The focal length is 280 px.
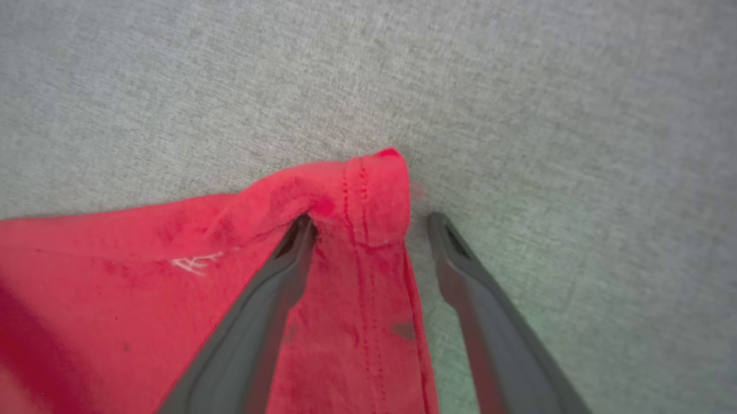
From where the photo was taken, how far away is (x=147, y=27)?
10.3cm

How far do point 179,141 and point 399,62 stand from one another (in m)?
0.084

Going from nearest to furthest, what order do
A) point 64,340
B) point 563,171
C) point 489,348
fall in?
point 489,348
point 563,171
point 64,340

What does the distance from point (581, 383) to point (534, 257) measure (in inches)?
1.86

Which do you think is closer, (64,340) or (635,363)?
(635,363)

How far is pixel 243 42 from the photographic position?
0.325 feet

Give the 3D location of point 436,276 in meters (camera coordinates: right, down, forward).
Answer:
(0.022, 0.023, 0.088)

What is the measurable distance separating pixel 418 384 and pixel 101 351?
0.423 feet

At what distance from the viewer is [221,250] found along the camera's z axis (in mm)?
102

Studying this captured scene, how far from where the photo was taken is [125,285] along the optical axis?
4.24 inches

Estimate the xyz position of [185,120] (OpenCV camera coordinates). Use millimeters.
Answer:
(-66, -31, 102)

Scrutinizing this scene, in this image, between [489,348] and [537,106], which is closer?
[489,348]

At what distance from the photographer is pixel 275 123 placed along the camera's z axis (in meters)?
0.098

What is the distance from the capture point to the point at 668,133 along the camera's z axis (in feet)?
0.284

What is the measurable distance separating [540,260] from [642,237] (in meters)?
0.034

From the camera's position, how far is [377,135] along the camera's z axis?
9.5 cm

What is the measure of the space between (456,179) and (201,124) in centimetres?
9.2

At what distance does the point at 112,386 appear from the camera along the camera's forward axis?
0.112 metres

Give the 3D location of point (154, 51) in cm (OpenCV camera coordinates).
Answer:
(-8.0, -5.8, 10.3)

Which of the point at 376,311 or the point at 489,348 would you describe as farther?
the point at 376,311

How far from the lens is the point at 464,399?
95 mm

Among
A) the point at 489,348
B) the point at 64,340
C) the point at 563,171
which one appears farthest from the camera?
the point at 64,340

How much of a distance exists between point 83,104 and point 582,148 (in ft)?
0.605
